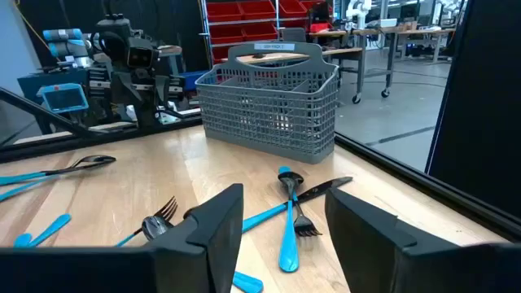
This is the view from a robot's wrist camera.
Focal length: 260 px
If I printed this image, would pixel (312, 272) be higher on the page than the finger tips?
No.
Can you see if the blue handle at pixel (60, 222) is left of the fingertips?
Yes.
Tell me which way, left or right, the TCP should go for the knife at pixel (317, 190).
For alignment with the knife at pixel (317, 190), the direction of travel is right.
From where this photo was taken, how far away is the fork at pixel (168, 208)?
In camera coordinates, the fork at pixel (168, 208) has a depth of 38.5 centimeters.
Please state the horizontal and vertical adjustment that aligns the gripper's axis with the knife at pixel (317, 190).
The sideways and vertical offset from the gripper's axis to the knife at pixel (317, 190) is 7.3 centimeters to the right and 14.4 centimeters down.
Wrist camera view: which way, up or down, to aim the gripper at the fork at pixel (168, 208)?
In this camera frame, the fingers aim at the fork at pixel (168, 208) once they move down.
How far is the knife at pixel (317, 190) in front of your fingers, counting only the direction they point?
To be level with the knife at pixel (317, 190), the gripper must still advance 25.5 centimeters.
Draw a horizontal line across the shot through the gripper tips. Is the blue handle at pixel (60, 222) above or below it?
In the shot, the blue handle at pixel (60, 222) is below the gripper tips.
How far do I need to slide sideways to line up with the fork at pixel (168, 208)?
In the left-right direction, the fork at pixel (168, 208) is displaced from the claw by 14.8 centimeters to the left.
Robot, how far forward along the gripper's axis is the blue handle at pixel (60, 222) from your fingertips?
Depth-wise, along the approach, the blue handle at pixel (60, 222) lies in front of the fingers by 21.8 centimeters.
